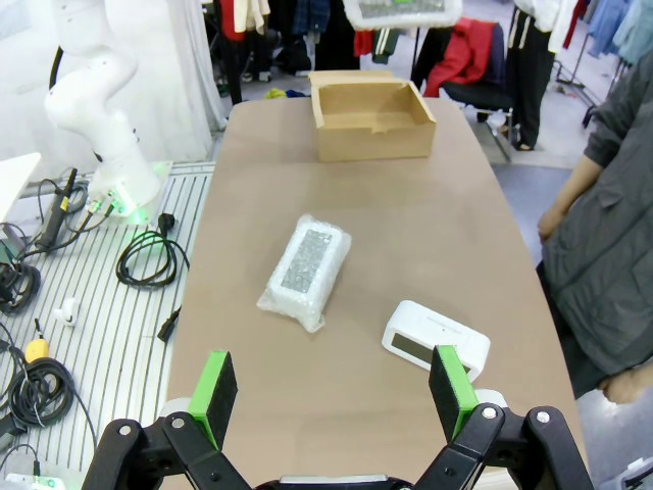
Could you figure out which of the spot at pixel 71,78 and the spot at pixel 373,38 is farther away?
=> The spot at pixel 373,38 is further away.
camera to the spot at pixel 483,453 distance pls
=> Its depth is about 0.077 m.
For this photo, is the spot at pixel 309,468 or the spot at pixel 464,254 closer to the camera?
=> The closer one is the spot at pixel 309,468.
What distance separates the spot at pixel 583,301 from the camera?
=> I'd say 0.594 m.
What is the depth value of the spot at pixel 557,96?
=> Approximately 2.865 m.
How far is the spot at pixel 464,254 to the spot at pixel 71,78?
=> Close to 0.815 m.
